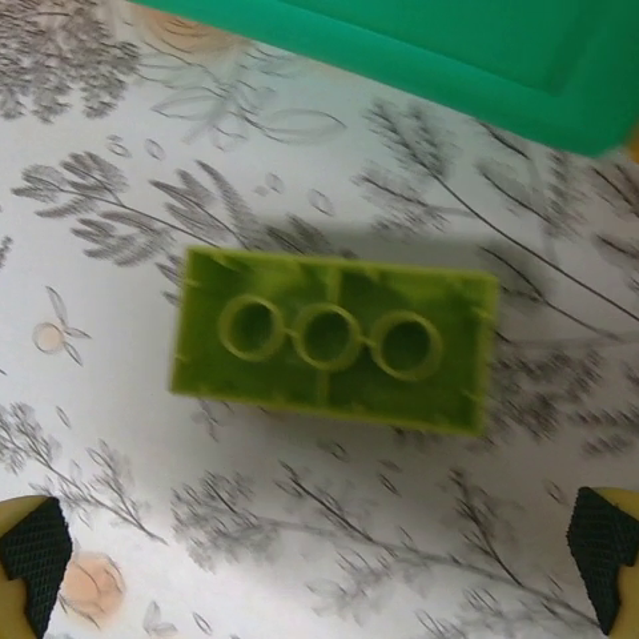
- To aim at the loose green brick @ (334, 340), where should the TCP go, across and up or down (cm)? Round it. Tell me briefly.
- That's 0 centimetres to the right and 2 centimetres up.
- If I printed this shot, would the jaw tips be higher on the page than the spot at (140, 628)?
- Yes.
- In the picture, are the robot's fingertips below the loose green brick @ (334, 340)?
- Yes.
